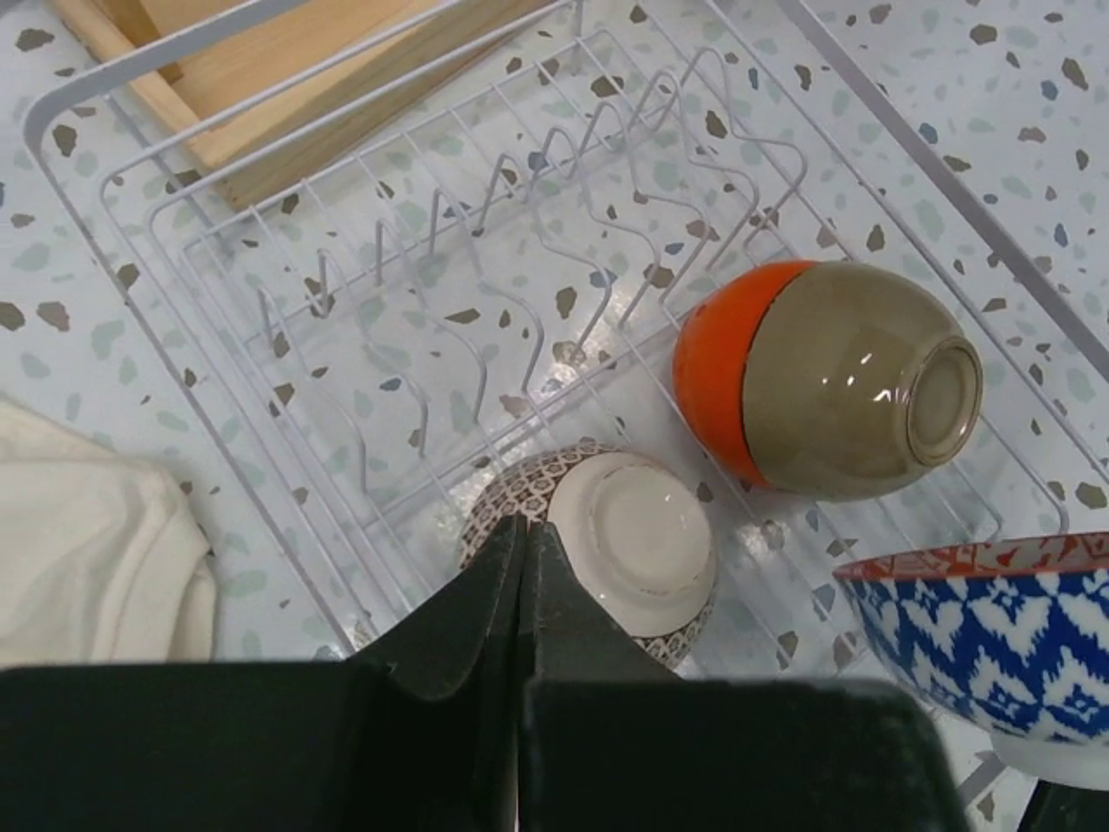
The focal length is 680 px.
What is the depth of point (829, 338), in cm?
27.2
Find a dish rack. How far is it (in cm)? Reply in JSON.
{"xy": [434, 260], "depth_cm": 37.6}
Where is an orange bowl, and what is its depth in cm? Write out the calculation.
Pixel: (832, 378)
Edges: (673, 380), (981, 380)
Size in pixels = 981 - 673 = 308 px
Physical size ≈ 13.1 cm
Distance = focal length * physical size / size in pixels = 680 * 13.1 / 308 = 28.9 cm
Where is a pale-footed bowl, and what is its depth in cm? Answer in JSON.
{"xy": [628, 546], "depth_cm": 24.9}
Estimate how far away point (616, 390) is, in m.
0.368
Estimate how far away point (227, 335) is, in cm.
35.5
